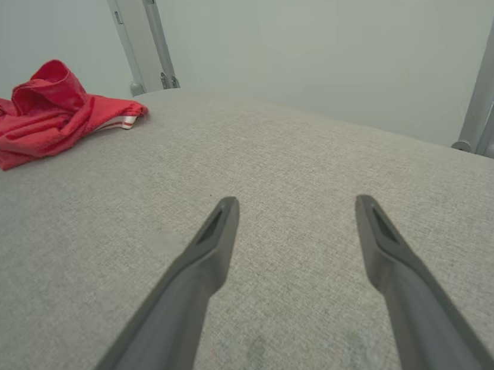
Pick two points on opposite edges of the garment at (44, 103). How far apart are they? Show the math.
True span ≈ 9.8 cm
Opposite edges: (34, 73), (62, 152)
Apparent span = √((62 − 34)² + (152 − 73)²) = 84 px
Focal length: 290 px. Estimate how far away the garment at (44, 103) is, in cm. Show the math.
Distance from the camera = focal length × true span ÷ apparent span = 290 × 9.8 ÷ 84 = 33.8 cm
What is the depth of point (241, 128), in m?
0.340
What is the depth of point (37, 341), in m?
0.151
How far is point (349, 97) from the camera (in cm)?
62.7
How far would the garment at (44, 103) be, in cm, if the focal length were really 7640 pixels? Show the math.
Distance from the camera = focal length × true span ÷ apparent span = 7640 × 9.8 ÷ 84 = 891.3 cm
